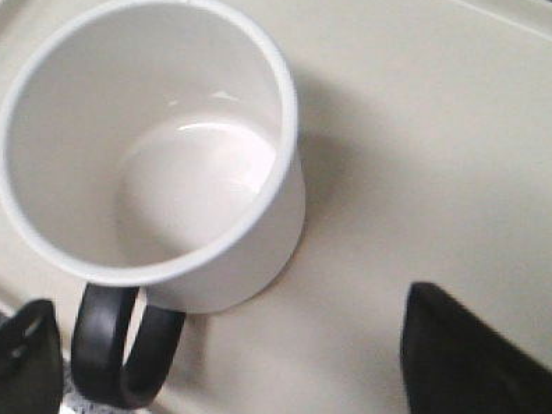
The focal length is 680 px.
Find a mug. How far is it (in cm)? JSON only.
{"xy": [148, 167], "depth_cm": 29.7}
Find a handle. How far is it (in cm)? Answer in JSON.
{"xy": [113, 381], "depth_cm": 19.9}
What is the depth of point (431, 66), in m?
0.29
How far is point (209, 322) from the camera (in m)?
0.27
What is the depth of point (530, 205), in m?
0.26
